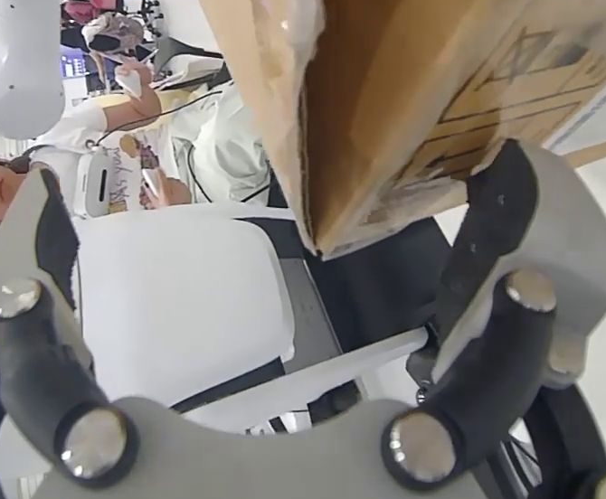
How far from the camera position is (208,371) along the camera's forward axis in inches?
15.52

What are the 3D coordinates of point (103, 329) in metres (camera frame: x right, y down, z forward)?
(-0.163, 0.065, 0.357)

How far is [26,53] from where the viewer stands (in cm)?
44.2

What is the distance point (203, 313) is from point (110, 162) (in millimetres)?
843

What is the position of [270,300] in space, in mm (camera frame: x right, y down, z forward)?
(-35, 49, 435)

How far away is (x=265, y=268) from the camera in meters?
0.446

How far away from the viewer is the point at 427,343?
75.5 cm

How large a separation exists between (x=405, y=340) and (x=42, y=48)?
0.636 meters

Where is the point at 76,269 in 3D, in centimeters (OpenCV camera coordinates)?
(-19.5, 1.9, 36.5)

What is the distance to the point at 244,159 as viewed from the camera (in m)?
0.829

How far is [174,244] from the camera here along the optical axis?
41.0 cm

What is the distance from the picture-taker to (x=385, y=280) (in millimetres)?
744

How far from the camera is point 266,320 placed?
1.399ft

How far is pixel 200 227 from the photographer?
43.5 cm
